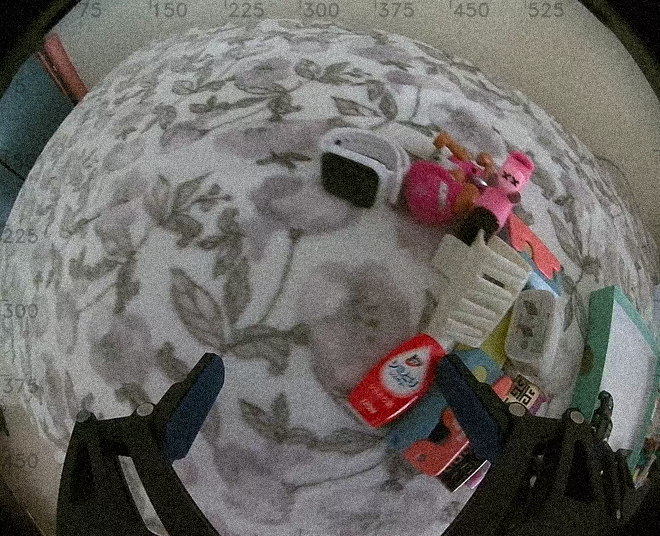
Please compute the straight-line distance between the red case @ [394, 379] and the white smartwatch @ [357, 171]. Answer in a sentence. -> The red case @ [394, 379] and the white smartwatch @ [357, 171] are 10.6 cm apart.
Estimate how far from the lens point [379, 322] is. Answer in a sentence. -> The camera sees point [379, 322] at a depth of 13.4 cm.
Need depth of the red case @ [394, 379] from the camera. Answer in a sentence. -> The distance from the camera to the red case @ [394, 379] is 11.0 cm.
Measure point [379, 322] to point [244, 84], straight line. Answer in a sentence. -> The direct distance between point [379, 322] and point [244, 84] works out to 24.7 cm.
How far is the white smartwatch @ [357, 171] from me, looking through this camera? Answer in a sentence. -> The z-distance from the camera to the white smartwatch @ [357, 171] is 12.4 cm.
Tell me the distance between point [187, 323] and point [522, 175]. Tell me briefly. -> Straight-line distance, point [187, 323] to point [522, 175]: 19.6 cm.
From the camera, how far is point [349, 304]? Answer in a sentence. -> From where the picture was taken, point [349, 304] is about 13.6 cm away.
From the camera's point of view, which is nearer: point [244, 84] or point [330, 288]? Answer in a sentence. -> Looking at point [244, 84] and point [330, 288], what sits nearer the lens is point [330, 288].
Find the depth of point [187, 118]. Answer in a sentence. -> Point [187, 118] has a depth from the camera of 17.2 cm.
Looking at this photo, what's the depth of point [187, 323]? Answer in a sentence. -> From the viewpoint of this photo, point [187, 323] is 13.2 cm away.
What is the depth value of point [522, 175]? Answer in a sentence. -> The camera sees point [522, 175] at a depth of 8.7 cm.
